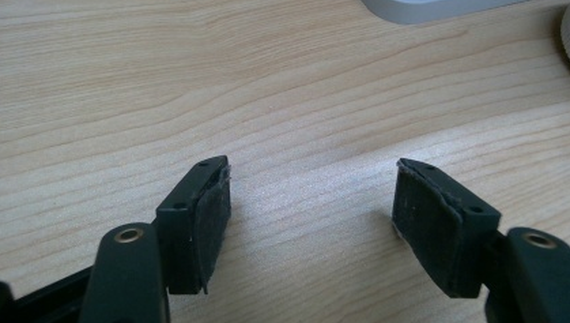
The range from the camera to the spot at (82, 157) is 12 cm.
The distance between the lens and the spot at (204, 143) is 12 cm.
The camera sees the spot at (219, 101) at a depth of 14 cm.
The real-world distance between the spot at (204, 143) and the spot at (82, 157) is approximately 5 cm.
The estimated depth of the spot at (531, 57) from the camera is 15 cm.
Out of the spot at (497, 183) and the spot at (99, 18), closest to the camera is the spot at (497, 183).
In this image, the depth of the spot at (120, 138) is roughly 12 cm.
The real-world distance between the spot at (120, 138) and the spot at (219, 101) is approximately 4 cm.
